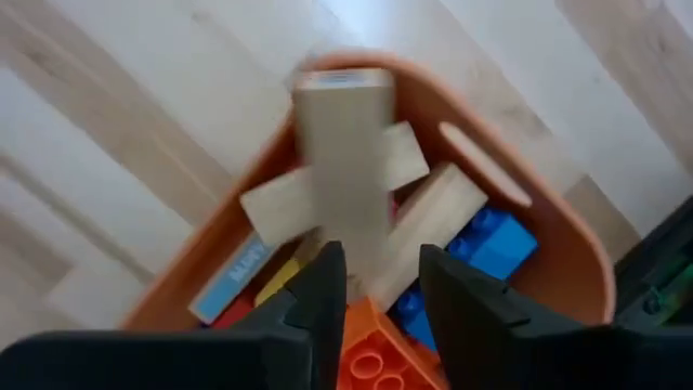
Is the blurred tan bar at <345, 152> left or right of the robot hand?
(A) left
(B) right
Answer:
(A)
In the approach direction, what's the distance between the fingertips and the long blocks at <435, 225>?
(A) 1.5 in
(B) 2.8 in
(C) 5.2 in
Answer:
(A)
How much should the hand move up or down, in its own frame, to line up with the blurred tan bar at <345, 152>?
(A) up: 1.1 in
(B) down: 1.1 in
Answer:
(A)
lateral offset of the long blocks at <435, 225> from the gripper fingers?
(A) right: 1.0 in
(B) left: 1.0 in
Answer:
(A)
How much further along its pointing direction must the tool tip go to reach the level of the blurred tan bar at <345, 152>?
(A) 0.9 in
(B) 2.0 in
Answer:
(A)
